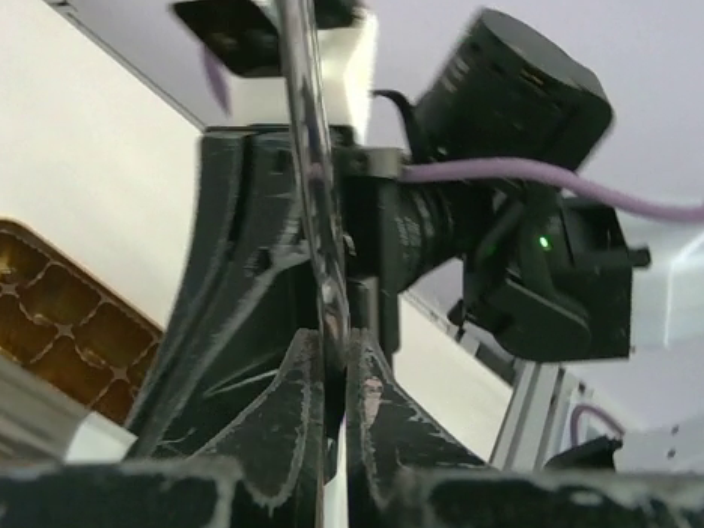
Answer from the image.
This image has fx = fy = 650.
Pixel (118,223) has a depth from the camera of 0.551 m.
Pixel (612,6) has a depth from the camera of 0.585 m.
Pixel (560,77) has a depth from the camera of 0.253 m.
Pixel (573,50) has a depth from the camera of 0.612 m.
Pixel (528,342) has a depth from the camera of 0.301 m.
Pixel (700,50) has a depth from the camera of 0.573 m.
